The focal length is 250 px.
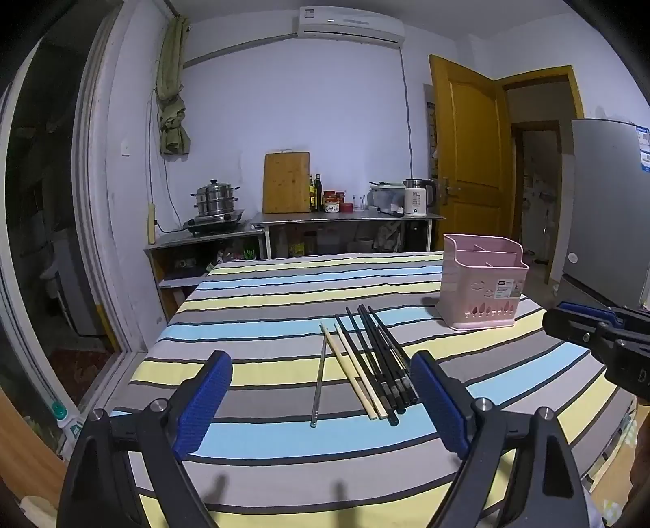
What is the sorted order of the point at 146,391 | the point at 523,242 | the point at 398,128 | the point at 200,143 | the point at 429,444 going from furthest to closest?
the point at 523,242, the point at 398,128, the point at 200,143, the point at 146,391, the point at 429,444

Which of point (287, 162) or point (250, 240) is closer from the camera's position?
point (250, 240)

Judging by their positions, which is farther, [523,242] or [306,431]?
[523,242]

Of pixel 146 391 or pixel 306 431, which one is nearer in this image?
pixel 306 431

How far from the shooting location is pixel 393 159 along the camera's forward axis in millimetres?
1700

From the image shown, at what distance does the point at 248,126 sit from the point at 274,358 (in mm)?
1733

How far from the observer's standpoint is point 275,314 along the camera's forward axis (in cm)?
43.7

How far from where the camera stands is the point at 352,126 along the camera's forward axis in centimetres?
156.8

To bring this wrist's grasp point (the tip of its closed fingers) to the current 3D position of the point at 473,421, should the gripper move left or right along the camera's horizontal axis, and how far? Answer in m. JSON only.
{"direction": "right", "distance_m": 0.048}

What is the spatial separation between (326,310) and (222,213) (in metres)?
1.21

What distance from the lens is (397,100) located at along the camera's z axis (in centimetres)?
151.0

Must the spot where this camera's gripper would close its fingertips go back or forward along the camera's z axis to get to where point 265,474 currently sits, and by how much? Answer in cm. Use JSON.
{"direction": "forward", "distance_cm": 4.0}

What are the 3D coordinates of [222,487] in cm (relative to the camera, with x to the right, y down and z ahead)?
(-8.8, 17.9, 15.1)

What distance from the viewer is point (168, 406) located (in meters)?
0.07

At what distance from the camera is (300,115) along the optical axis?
149.2 centimetres

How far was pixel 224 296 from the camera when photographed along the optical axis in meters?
0.51

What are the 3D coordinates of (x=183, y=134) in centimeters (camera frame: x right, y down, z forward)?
(-99.9, -107.4, 134.7)

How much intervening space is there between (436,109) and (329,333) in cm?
172.9

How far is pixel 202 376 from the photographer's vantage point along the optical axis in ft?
0.28

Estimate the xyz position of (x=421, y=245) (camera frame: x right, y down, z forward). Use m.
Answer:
(0.690, -0.265, 1.631)

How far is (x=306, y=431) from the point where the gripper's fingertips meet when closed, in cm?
14.4

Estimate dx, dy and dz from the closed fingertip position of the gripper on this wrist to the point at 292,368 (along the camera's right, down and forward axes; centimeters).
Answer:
(-3.8, 7.5, 18.0)

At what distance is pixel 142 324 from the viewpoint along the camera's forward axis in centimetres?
114.6

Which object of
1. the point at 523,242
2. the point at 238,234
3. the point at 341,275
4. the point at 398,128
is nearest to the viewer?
the point at 341,275

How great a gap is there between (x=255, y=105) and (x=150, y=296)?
1.47 meters

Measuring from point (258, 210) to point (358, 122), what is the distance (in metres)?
1.00

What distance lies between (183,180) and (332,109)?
120.6cm
